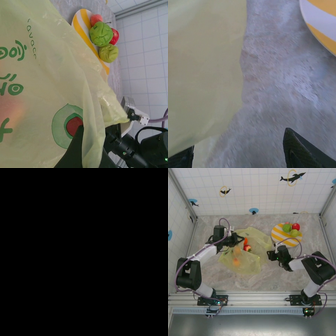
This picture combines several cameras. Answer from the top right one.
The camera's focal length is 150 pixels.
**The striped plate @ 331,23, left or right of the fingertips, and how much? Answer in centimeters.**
8.6 centimeters to the right

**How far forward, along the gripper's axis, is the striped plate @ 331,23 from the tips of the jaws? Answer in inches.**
around 3.0 inches

